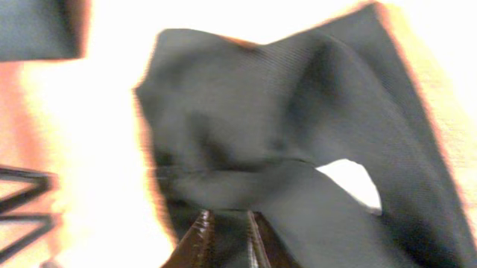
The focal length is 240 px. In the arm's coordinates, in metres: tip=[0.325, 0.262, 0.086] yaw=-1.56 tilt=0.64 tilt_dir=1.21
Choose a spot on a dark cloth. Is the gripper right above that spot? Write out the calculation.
Dark cloth: at (37, 37)
Where the gripper would land: (315, 159)
Error right in the image ~ -0.351 m
Error up in the image ~ 0.110 m
Image right, in the arm's axes = (cos(yaw), sin(yaw)) = (cos(-1.56), sin(-1.56)) = (0.011, -1.000)
Image up, in the arm's axes = (-sin(yaw), cos(yaw)) = (1.000, 0.011)
Move = error right * image right + error up * image up = -0.351 * (0.011, -1.000) + 0.110 * (1.000, 0.011) = (0.106, 0.352) m
New position = tip + move = (0.325, 0.262) + (0.106, 0.352) = (0.431, 0.614) m
Length of the move = sqrt(0.106**2 + 0.352**2) = 0.368 m
Lined up (within 0.02 m)? 0.368 >= 0.02, so no
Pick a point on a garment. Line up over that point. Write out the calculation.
Garment: at (277, 108)
Where the gripper would land: (315, 159)
Error right in the image ~ -0.030 m
Error up in the image ~ 0.035 m
Image right, in the arm's axes = (cos(yaw), sin(yaw)) = (cos(-1.56), sin(-1.56)) = (0.011, -1.000)
Image up, in the arm's axes = (-sin(yaw), cos(yaw)) = (1.000, 0.011)
Move = error right * image right + error up * image up = -0.030 * (0.011, -1.000) + 0.035 * (1.000, 0.011) = (0.035, 0.030) m
New position = tip + move = (0.325, 0.262) + (0.035, 0.030) = (0.360, 0.292) m
Length of the move = sqrt(0.035**2 + 0.030**2) = 0.046 m
Lined up to begin with (within 0.02 m)? 0.046 >= 0.02, so no
